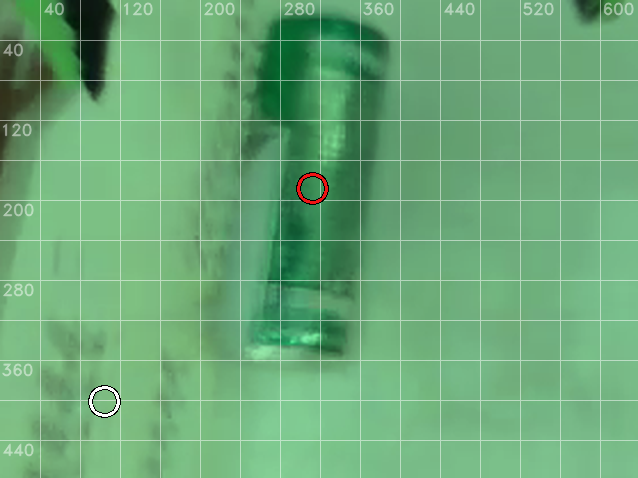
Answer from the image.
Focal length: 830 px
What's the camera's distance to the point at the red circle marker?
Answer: 0.299 metres
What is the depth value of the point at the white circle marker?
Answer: 0.218 metres
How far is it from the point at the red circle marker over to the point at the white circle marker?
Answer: 0.117 metres
